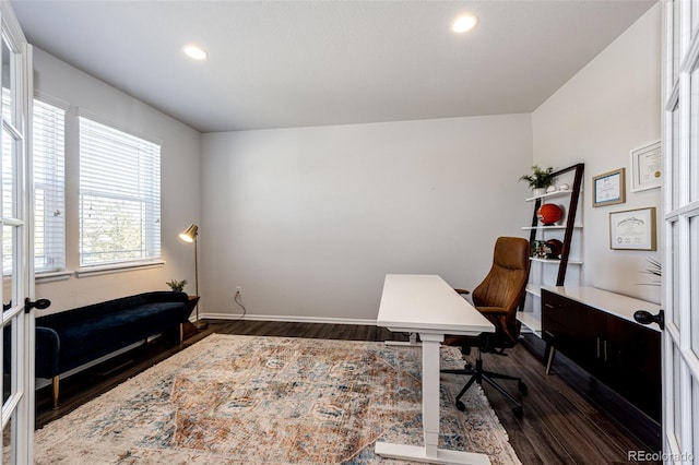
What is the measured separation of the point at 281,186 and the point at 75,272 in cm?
234

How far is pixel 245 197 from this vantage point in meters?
4.10

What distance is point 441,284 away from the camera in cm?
250

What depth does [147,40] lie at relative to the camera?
7.03 ft

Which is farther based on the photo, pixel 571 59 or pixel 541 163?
pixel 541 163

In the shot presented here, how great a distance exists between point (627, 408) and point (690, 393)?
1.75 metres

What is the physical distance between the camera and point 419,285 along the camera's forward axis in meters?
2.44

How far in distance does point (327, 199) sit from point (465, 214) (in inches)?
73.0

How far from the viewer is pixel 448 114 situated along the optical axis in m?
3.53

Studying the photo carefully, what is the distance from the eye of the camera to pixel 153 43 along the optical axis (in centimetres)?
217

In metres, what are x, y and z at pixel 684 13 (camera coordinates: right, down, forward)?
(0.89, -0.58, 0.75)

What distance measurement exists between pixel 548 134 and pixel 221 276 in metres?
4.59

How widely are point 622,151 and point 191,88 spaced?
3881mm

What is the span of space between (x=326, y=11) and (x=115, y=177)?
2696mm

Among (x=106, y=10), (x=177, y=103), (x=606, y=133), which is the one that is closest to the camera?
(x=106, y=10)

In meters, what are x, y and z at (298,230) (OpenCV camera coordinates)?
(-0.72, -0.02, 3.98)

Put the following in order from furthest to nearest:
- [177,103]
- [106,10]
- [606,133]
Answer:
[177,103]
[606,133]
[106,10]

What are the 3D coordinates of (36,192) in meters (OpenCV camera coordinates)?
(-2.50, -0.32, 2.25)

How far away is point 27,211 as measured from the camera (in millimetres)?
1188

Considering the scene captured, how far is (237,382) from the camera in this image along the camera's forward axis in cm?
230

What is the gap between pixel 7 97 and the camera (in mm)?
1051

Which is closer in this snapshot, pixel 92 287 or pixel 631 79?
pixel 631 79

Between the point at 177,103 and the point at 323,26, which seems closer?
the point at 323,26
